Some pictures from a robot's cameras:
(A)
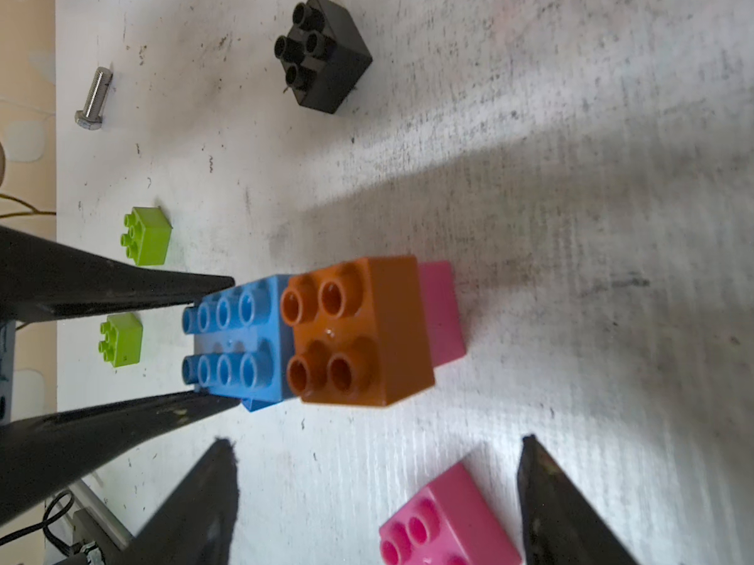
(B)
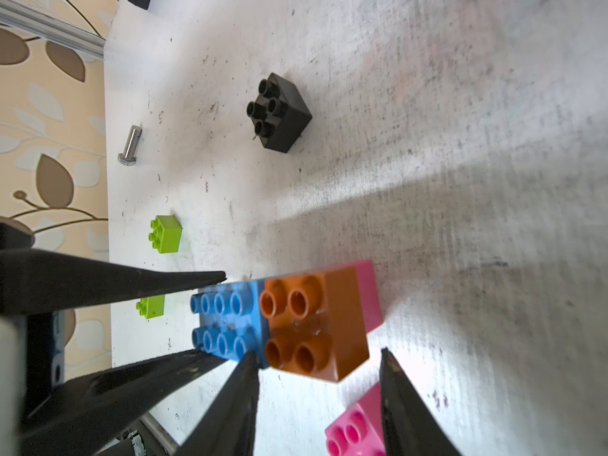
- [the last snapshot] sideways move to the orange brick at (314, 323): left 0.003 m
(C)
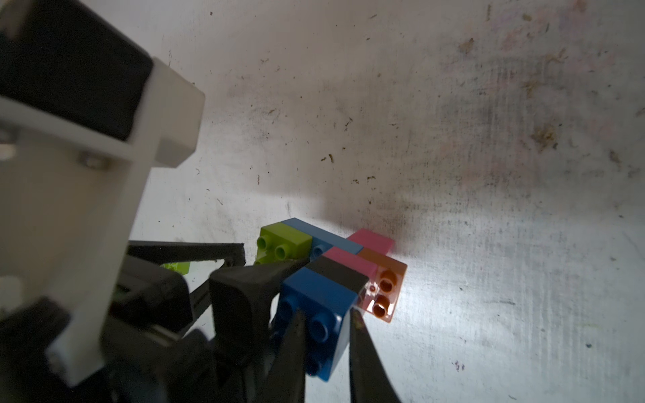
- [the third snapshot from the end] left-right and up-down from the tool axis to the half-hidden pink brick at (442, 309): right 0.021 m, up 0.002 m
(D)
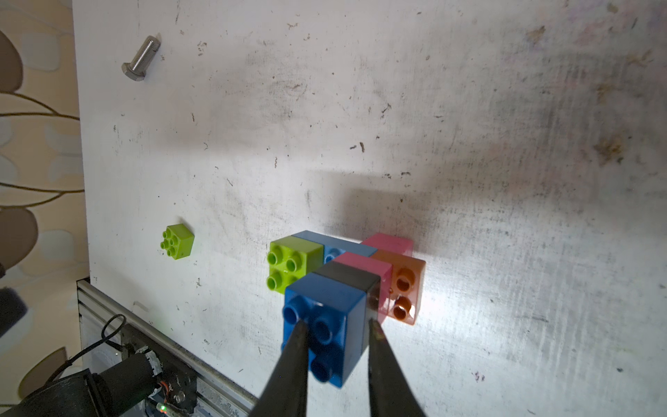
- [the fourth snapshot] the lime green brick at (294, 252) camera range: 0.170 m
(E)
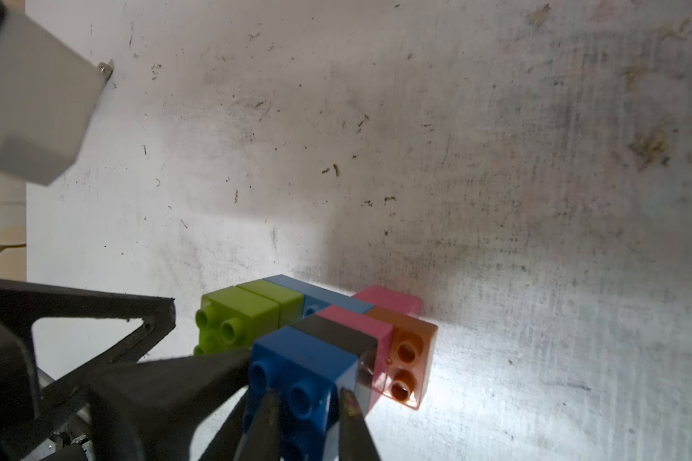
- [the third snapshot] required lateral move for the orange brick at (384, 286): right
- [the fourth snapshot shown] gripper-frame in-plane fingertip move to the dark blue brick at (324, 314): left 0.006 m, up 0.005 m
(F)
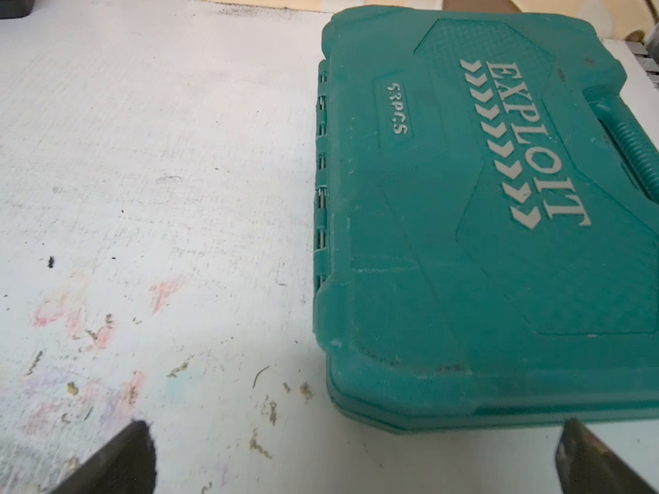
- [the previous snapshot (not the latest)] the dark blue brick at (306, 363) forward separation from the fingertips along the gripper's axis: 0.006 m
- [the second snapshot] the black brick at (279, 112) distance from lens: 0.155 m
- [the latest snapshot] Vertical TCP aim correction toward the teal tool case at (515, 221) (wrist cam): up
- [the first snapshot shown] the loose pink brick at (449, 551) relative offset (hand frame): right 0.020 m, down 0.048 m, forward 0.009 m
